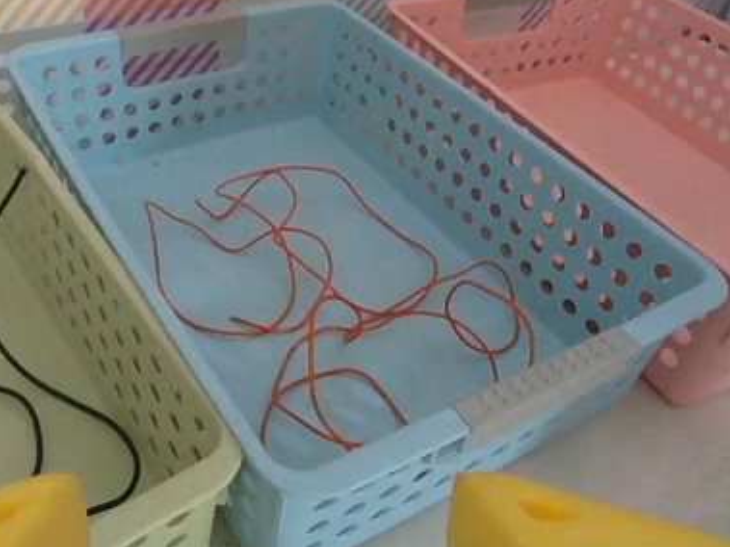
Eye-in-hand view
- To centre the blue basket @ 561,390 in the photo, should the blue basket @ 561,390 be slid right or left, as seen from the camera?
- left
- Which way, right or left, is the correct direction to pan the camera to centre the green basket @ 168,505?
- left
